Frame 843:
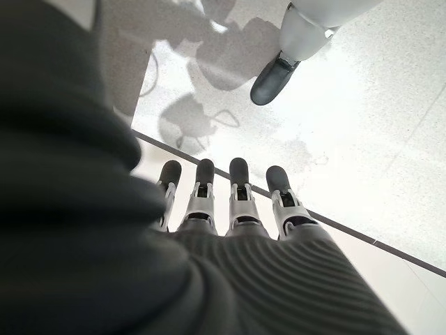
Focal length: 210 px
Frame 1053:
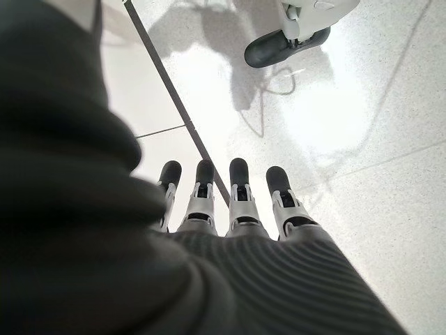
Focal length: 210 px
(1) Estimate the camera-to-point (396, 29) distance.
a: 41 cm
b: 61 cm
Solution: a
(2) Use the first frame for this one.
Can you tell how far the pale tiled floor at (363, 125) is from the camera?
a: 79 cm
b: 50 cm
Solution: b
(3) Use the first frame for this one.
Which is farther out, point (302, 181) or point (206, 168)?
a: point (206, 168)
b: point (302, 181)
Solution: b
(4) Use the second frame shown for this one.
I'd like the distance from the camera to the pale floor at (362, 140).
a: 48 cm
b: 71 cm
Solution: a
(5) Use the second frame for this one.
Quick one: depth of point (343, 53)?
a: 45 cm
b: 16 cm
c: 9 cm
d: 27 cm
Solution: a
